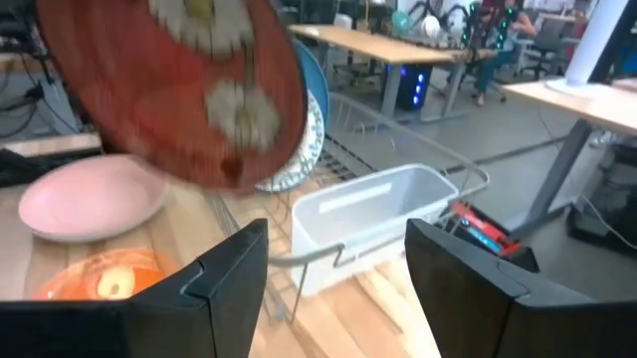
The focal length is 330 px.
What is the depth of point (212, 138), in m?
0.262
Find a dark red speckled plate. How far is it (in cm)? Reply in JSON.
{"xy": [140, 79], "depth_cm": 24.3}
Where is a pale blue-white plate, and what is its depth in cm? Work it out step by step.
Pixel: (315, 137)
Edges: (276, 192), (321, 110)
Apparent size = sqrt((321 - 276)^2 + (192 - 110)^2) = 94 px
Real size: about 17.5 cm
Distance = focal length * real size / apparent size = 330 * 17.5 / 94 = 61.4 cm
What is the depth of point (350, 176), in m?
0.636
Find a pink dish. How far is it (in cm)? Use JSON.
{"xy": [101, 194], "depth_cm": 53.2}
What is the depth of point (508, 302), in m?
0.059
